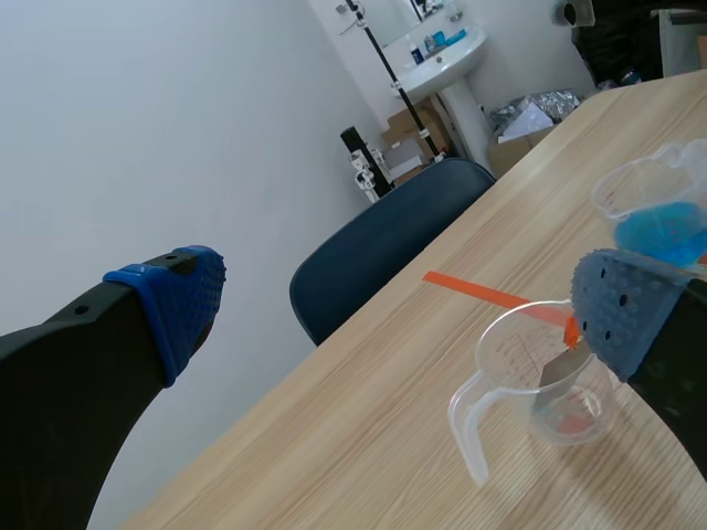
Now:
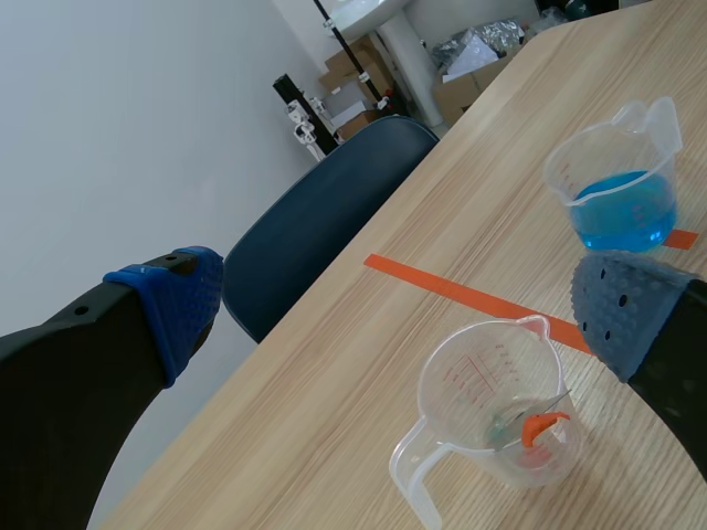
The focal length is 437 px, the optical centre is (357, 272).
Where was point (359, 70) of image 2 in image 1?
[420, 127]
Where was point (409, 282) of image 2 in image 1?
[464, 293]
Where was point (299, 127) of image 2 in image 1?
[360, 174]
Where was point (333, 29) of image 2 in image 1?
[399, 89]
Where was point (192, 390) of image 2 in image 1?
[242, 400]
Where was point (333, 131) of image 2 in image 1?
[390, 181]
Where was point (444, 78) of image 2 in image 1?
[500, 139]
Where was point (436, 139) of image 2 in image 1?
[494, 180]
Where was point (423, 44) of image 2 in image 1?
[481, 108]
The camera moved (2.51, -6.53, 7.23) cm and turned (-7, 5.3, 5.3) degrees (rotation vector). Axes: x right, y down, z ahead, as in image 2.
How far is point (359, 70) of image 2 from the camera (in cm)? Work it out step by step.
Same point in image 1: (420, 127)
Lens distortion: small
Corrected for the turn = (420, 127) rotated by (7, -5.3, -5.3) degrees = (365, 63)
Parallax in y = 63 - 70 = -7 px, too small to triangulate
Depth ≈ 190.4 cm
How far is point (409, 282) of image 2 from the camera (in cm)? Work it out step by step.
Same point in image 1: (464, 293)
Lens distortion: small
Corrected for the turn = (464, 293) rotated by (7, -5.3, -5.3) degrees = (421, 232)
Parallax in y = 232 - 282 = -50 px
Pixels from centre = 232 - 272 = -40 px
Depth = (focal length · move down - pixels from centre · move ahead) / parallax = (437 · (-6.53) - (-40) · 7.23) / (-50) = (-2853.61 - (-289.2)) / (-50) = -2564.41 / (-50) = 51.3 cm
